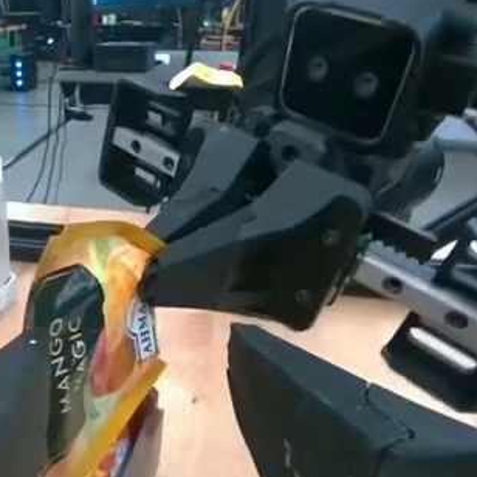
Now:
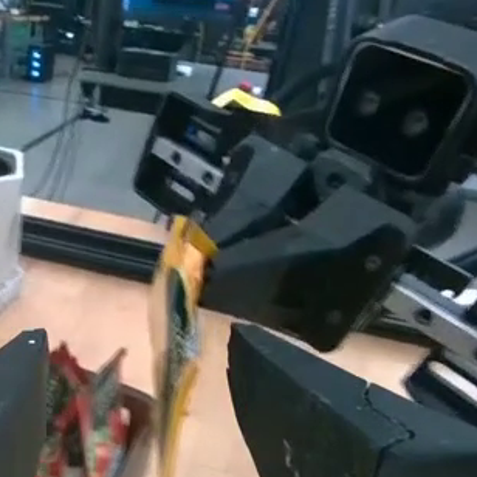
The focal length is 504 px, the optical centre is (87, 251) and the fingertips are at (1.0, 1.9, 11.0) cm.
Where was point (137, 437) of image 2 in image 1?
[140, 428]
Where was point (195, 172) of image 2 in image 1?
[156, 159]
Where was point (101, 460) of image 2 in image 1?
[105, 459]
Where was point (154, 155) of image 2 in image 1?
[115, 146]
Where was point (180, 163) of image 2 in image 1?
[140, 151]
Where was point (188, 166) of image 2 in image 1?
[148, 153]
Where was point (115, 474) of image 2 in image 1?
[119, 470]
